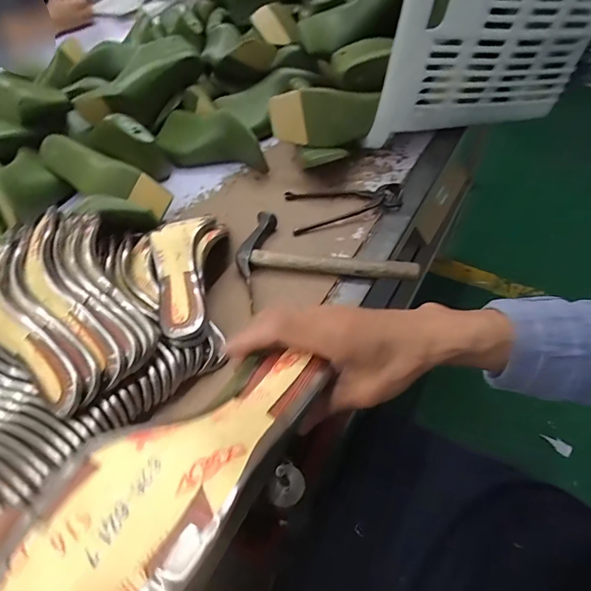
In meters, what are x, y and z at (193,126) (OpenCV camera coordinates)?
(-0.169, -0.279, 0.667)

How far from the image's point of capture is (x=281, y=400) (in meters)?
0.242

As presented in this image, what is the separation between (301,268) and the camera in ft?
1.662

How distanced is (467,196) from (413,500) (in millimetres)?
833

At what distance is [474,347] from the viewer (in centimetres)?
28.9

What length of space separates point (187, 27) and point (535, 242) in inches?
42.75

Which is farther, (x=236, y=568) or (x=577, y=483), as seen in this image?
(x=577, y=483)

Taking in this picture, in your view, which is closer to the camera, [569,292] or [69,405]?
[69,405]

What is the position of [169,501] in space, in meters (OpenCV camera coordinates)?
(-0.054, 0.088, 0.172)

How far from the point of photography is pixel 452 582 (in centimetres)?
44.7

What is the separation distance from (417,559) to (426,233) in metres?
0.886

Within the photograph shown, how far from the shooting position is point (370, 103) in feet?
1.981

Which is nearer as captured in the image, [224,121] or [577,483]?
[224,121]

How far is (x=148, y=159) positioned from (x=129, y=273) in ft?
1.014

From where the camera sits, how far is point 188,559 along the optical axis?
160 mm

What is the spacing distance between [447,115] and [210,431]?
611 mm

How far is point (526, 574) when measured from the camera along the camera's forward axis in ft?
1.417

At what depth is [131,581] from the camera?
0.158 meters

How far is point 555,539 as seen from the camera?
0.443 metres

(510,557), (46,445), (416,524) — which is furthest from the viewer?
(416,524)

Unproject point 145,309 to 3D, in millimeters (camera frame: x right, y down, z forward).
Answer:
(-168, 16, 453)

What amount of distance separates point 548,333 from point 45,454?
41.9 cm

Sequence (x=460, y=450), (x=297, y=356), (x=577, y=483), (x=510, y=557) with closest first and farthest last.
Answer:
(x=297, y=356) → (x=510, y=557) → (x=460, y=450) → (x=577, y=483)
